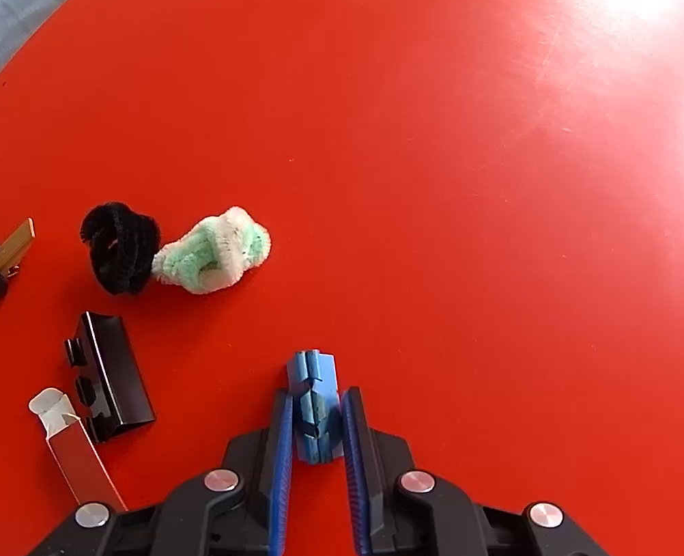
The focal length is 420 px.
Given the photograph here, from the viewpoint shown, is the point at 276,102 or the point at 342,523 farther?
the point at 276,102

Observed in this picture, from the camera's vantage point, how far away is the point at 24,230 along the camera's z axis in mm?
138

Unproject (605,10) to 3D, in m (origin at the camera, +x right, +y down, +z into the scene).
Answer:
(0.179, -0.180, 0.198)

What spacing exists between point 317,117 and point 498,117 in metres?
0.08

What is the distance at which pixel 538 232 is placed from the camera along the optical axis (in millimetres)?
146

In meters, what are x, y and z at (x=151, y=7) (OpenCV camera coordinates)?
(-0.110, -0.165, 0.195)

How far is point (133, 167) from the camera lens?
0.16 metres

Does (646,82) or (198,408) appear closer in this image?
(198,408)

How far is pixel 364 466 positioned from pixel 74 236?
145mm

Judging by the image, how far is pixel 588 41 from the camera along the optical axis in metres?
0.18

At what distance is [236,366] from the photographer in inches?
5.20

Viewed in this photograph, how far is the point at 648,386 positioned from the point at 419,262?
0.10 metres

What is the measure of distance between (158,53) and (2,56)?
1.416 ft

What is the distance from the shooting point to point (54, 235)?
148 millimetres

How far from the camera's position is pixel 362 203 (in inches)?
5.89

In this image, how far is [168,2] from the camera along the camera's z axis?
7.68 inches

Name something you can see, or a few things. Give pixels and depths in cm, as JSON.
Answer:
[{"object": "small blue plastic clip", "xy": [315, 402], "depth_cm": 11.0}]

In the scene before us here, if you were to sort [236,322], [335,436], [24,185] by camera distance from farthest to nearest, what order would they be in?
[24,185] → [236,322] → [335,436]
